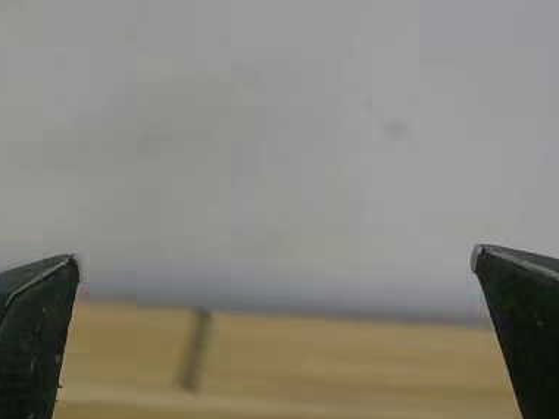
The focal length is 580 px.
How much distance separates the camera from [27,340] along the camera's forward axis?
2.98 inches

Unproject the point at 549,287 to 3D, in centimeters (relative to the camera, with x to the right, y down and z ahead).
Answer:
(3.7, 1.1, 8.3)

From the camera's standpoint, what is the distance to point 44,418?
80 millimetres

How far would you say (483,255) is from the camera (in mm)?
106

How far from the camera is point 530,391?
0.284 ft

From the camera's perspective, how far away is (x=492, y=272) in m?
0.102

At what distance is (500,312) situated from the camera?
9.8 centimetres

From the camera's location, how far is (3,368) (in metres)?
0.067

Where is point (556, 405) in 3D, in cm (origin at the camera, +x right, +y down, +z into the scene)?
(3.7, 2.6, 8.0)

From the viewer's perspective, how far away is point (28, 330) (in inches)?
3.01

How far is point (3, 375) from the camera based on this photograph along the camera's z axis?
67 millimetres

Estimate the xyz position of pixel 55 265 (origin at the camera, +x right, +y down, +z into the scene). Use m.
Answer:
(-0.036, 0.009, 0.090)
